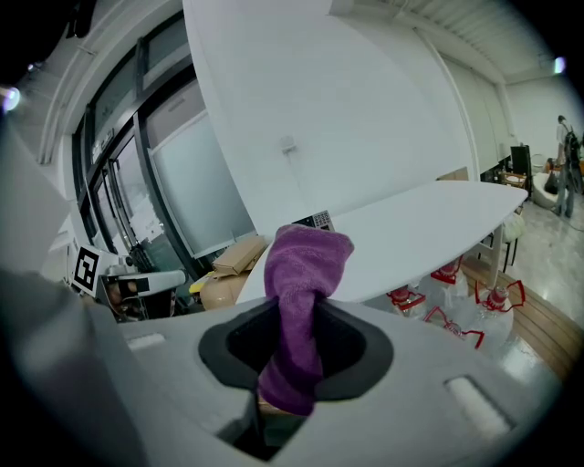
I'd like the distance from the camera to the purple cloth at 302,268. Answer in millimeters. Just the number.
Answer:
100
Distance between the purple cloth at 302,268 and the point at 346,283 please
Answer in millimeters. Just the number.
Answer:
242
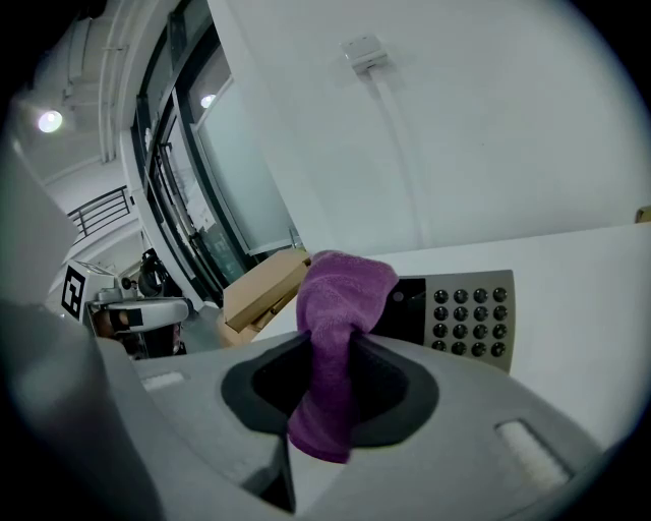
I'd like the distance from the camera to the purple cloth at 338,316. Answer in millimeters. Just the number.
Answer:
94
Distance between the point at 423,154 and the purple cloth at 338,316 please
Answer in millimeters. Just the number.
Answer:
387
